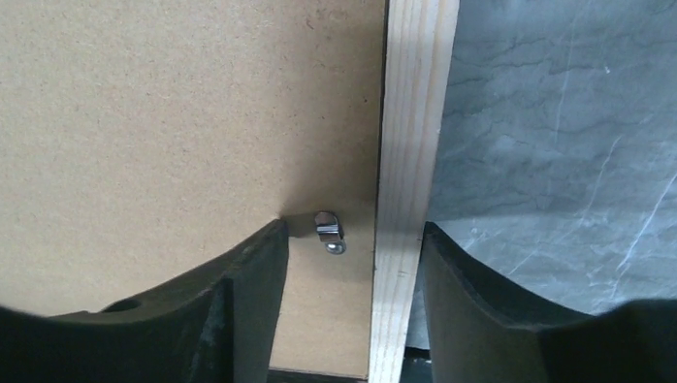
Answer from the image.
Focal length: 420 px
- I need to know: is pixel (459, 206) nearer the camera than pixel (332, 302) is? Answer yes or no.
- Yes
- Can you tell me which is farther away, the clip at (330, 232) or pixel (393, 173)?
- The clip at (330, 232), by depth.
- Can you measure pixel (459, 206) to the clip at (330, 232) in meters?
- Somewhere around 0.047 meters.
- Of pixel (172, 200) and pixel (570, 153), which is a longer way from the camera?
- Pixel (172, 200) is farther.
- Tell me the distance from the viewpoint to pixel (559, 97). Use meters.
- Roughly 0.117 meters.
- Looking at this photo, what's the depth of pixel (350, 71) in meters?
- Pixel (350, 71) sits about 0.114 meters away.
